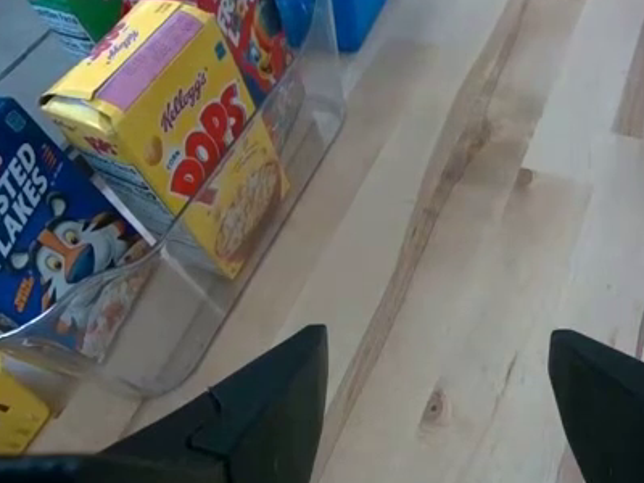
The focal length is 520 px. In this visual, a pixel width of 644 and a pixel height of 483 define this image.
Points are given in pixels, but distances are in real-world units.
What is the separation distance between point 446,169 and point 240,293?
14.4 cm

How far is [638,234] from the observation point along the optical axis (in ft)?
0.860

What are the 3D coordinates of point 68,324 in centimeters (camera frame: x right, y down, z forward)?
(-12.1, 4.0, 26.8)

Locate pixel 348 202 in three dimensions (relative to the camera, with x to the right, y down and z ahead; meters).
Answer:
(0.017, -0.024, 0.321)

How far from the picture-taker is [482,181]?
0.306m

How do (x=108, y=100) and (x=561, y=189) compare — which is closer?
(x=108, y=100)

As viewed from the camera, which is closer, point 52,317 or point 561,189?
point 52,317

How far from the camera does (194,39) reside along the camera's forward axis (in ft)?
0.754

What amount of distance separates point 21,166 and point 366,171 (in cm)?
18.0

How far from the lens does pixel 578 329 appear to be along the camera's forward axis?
0.243 meters

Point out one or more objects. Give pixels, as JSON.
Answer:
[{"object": "clear bin", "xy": [251, 205]}]

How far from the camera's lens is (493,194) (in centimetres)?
29.9

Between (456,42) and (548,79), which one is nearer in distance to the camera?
(548,79)

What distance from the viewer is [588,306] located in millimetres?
248

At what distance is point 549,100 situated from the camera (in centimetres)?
32.8

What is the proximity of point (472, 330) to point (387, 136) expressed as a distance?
14.8 cm

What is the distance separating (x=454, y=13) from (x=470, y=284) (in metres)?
0.237

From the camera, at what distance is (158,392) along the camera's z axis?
0.280 metres
